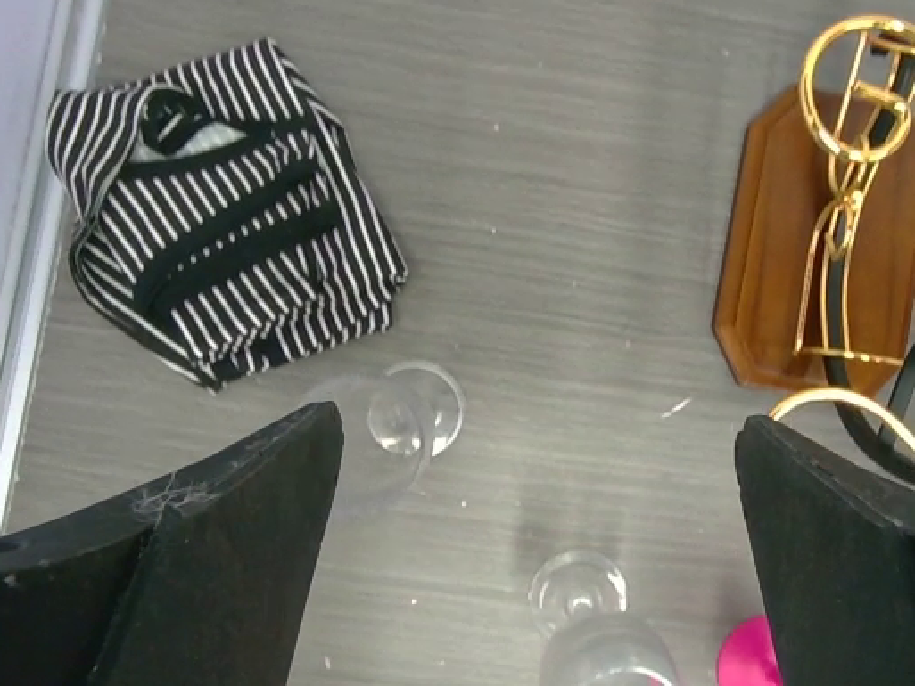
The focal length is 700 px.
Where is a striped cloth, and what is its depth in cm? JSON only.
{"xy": [232, 243], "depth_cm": 45.6}
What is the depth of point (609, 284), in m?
0.49
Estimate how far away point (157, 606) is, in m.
0.08
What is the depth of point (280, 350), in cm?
45.2
